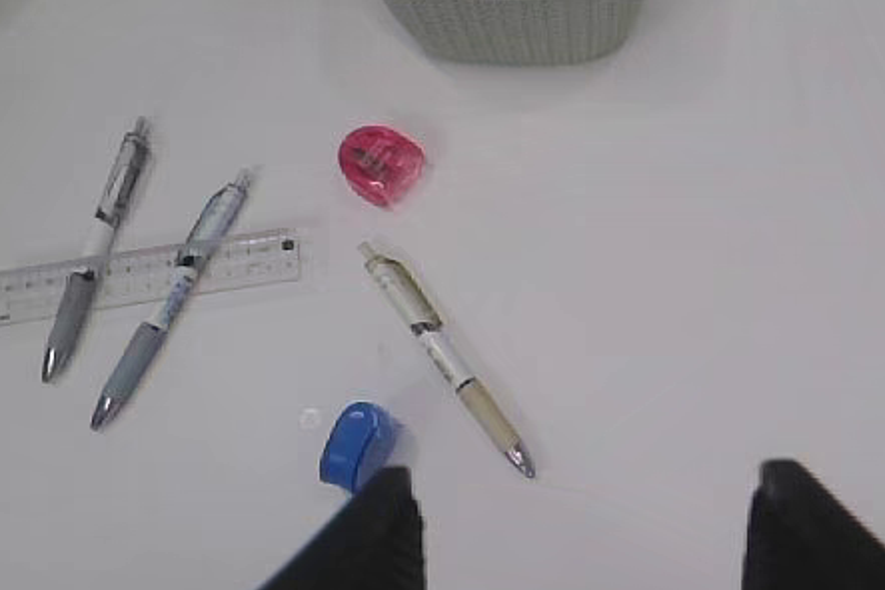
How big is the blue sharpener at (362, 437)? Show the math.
Physical size ≈ 3.8 cm
Edges: (342, 487), (376, 406)
Apparent size = √((376 − 342)² + (487 − 406)²) = 88 px
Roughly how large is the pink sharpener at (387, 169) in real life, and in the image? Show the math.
Physical size ≈ 4.2 cm
Edges: (343, 140), (411, 185)
Apparent size = √((411 − 343)² + (185 − 140)²) = 82 px
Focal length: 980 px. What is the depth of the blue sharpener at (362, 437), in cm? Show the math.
Depth = focal length × physical size ÷ apparent size = 980 × 3.8 ÷ 88 = 42.3 cm
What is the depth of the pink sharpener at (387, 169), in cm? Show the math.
Depth = focal length × physical size ÷ apparent size = 980 × 4.2 ÷ 82 = 50.2 cm
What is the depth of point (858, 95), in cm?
52.4
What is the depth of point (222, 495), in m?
0.463
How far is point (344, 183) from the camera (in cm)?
52.1
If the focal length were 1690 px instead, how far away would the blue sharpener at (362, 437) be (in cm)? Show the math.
Depth = focal length × physical size ÷ apparent size = 1690 × 3.8 ÷ 88 = 73.0 cm
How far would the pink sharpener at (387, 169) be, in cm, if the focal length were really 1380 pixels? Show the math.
Depth = focal length × physical size ÷ apparent size = 1380 × 4.2 ÷ 82 = 70.7 cm
